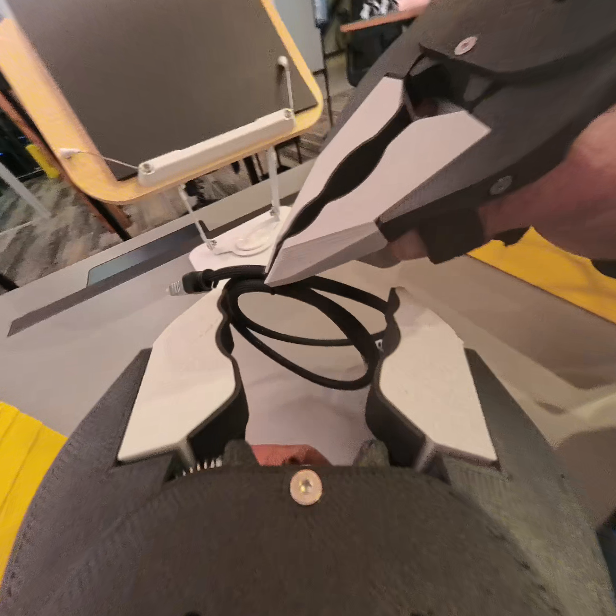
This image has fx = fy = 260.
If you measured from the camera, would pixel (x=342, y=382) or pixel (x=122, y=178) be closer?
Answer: Pixel (x=342, y=382) sits closer.
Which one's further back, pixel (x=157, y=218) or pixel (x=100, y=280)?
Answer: Pixel (x=157, y=218) lies farther out.
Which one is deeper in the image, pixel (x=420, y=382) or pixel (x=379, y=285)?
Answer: That would be pixel (x=379, y=285).
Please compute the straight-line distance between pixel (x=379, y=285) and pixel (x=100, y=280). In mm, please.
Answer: Best guess: 524 millimeters.
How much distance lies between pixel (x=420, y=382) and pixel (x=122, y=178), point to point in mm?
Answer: It's about 377 millimeters.
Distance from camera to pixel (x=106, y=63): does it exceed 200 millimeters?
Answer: yes
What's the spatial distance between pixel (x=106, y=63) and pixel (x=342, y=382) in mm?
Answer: Approximately 447 millimeters.
